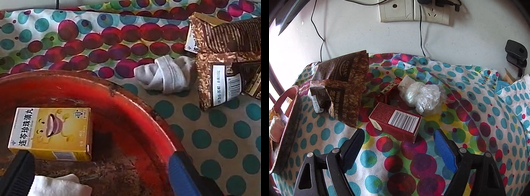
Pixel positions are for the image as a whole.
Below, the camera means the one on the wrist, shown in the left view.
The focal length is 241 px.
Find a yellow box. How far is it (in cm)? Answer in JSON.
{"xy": [52, 135], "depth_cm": 24.1}
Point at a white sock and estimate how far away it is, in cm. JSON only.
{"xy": [166, 74], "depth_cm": 26.9}
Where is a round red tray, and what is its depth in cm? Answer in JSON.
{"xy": [136, 104], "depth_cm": 24.4}
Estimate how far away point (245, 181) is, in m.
0.21
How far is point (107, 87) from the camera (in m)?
0.26
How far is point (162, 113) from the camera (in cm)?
27.8
